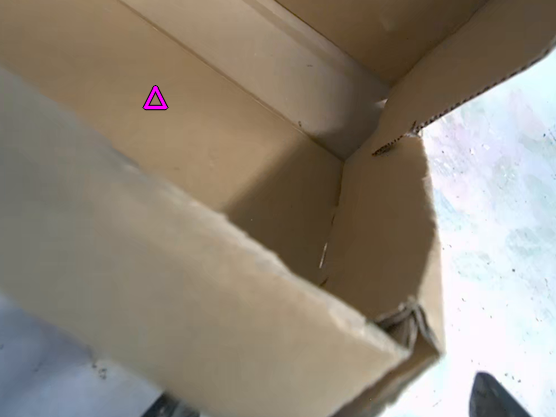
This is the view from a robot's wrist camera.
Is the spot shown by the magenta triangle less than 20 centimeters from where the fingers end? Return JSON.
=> {"answer": true}
